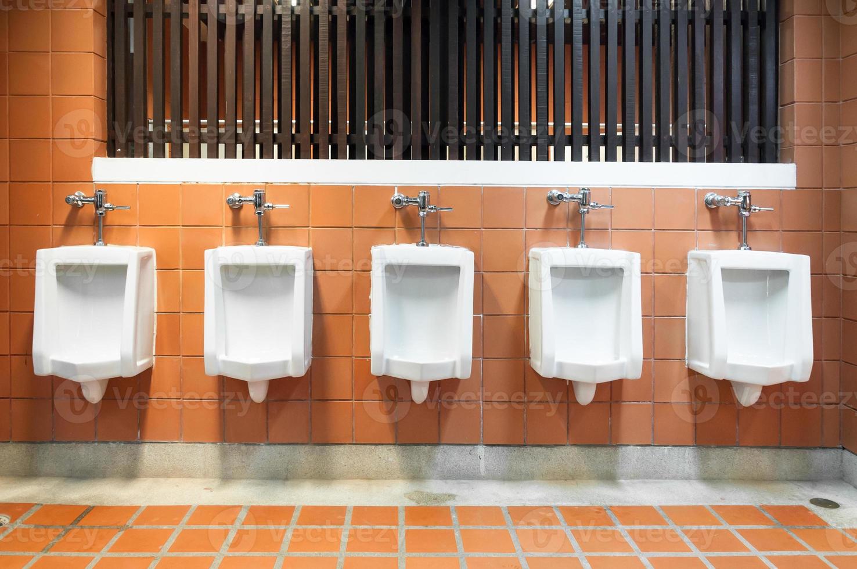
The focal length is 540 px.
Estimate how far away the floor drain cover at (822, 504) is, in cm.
218.0
